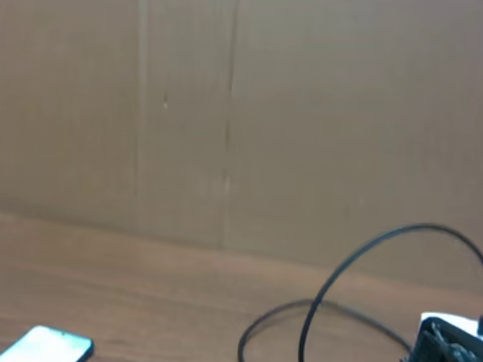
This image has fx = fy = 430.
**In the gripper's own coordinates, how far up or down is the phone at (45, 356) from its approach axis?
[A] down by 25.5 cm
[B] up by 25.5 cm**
[A]

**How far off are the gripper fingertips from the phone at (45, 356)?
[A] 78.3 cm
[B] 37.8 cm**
[B]

